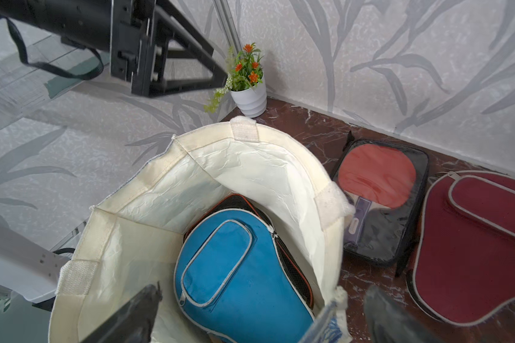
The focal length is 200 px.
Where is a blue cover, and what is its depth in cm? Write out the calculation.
Position in the image: (240, 299)
Edge pixels: (186, 315), (282, 269)
Apparent size = √((282 - 186)² + (315 - 269)²) = 106 px
Physical size ≈ 17.7 cm
Depth = focal length · physical size / apparent size = 200 · 17.7 / 106 = 33.4 cm
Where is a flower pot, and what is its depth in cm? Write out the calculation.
Position in the image: (250, 99)
Edge pixels: (237, 106), (266, 93)
Apparent size = √((266 - 237)² + (106 - 93)²) = 32 px
Physical size ≈ 10.4 cm
Depth = focal length · physical size / apparent size = 200 · 10.4 / 32 = 65.0 cm
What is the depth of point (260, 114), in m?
0.739
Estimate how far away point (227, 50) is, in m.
0.766
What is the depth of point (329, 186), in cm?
21.1
